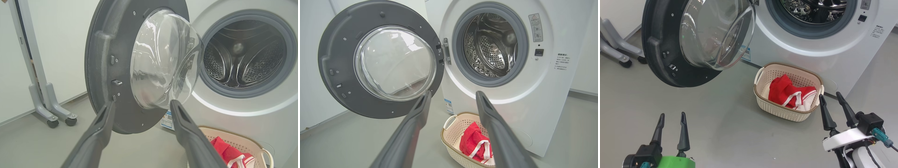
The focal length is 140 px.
What's the camera's distance to the spot at (222,40), in cm?
59.0 cm

From the camera's point of view, which is nearer: the spot at (235,126) or the spot at (265,26)?
The spot at (265,26)

Please tell me the depth of the spot at (230,110) as seen from the camera. (Unit: cm)
63.3 cm

For this image, determine the depth of the spot at (206,83). (Unit: cm)
64.8 cm

what is distance of the spot at (269,102) to the camera
(Unit: cm)
56.0 cm

depth from camera for the spot at (109,156)
(Unit: cm)
56.5 cm

Not the pixel distance, the real one: how far is the spot at (230,110) from the spot at (269,102), in cm?
14.1 cm

